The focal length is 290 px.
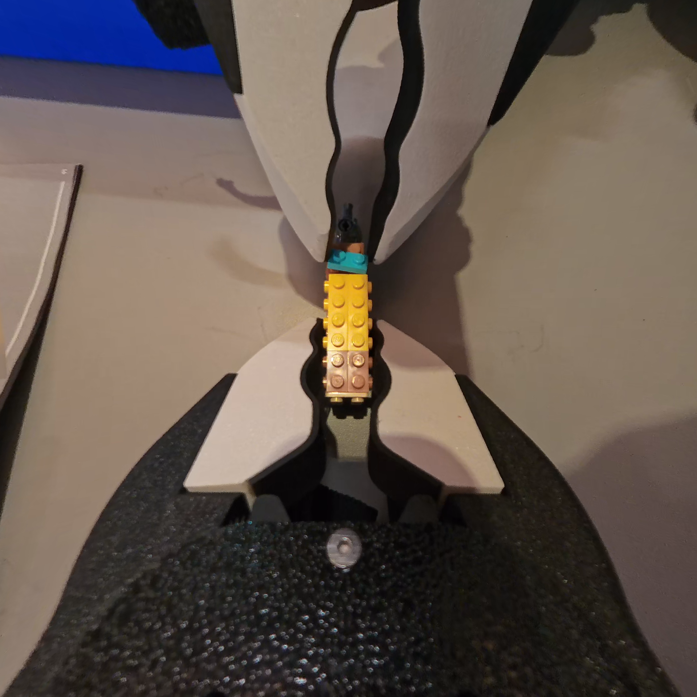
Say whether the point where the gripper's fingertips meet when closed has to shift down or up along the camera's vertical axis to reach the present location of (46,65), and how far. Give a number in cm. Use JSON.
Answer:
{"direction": "up", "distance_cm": 16.8}

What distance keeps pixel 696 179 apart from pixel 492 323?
152mm

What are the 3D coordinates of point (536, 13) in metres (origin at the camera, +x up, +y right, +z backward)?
(0.077, 0.043, -0.068)

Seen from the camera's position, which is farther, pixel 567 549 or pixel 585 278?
pixel 585 278

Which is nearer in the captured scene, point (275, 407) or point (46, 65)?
point (275, 407)

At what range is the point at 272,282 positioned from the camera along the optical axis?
154 millimetres

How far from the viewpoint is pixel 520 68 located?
7.4 cm

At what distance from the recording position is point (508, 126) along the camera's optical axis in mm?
176

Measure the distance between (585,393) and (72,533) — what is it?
242mm

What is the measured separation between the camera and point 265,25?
0.211ft

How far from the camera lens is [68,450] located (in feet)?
0.443

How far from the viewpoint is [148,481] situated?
6.2 centimetres

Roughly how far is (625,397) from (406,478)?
0.463 ft

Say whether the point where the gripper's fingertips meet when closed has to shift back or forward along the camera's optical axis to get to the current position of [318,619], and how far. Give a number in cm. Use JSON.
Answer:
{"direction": "back", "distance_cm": 10.1}

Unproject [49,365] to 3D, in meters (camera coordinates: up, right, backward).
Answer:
(-0.008, -0.147, -0.144)

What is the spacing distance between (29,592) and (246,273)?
0.166 metres

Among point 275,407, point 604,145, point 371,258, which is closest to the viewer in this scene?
point 275,407

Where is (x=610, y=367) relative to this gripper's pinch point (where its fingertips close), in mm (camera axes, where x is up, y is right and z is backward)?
(-21, 129, -1)

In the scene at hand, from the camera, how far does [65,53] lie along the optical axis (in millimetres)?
179

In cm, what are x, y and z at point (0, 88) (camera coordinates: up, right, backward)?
(16.1, -21.6, -18.1)

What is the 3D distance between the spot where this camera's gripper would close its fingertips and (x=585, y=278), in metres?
0.129

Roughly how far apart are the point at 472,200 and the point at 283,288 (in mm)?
117

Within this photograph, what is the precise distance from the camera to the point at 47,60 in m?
0.186

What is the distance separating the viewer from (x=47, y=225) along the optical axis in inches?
6.24

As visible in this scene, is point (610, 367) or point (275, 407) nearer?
point (275, 407)

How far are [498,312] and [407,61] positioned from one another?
0.362ft

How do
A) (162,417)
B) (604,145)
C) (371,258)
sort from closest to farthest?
(371,258), (162,417), (604,145)
